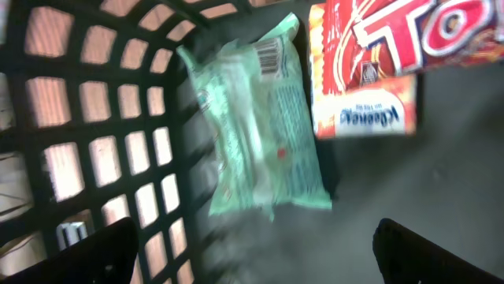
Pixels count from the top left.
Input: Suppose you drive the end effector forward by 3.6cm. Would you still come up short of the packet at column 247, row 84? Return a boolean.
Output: true
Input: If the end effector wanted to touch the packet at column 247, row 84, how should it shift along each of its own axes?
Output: left by 0.3cm, up by 3.9cm, forward by 7.1cm
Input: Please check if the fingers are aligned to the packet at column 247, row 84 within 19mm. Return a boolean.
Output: false
